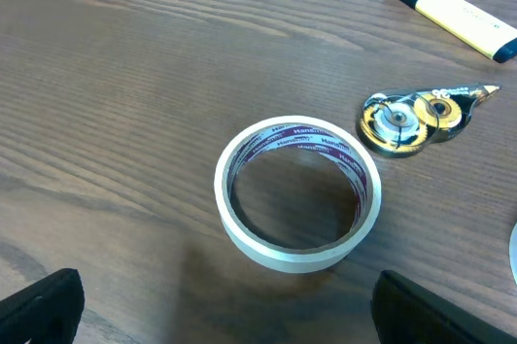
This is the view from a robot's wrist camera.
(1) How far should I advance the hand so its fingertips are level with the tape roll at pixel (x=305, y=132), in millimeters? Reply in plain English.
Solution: The tape roll at pixel (x=305, y=132) lies ahead of the gripper tips, along the gripper axis, by 118 mm.
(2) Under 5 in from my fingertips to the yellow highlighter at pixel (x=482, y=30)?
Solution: no
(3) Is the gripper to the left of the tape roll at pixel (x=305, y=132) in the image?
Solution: yes
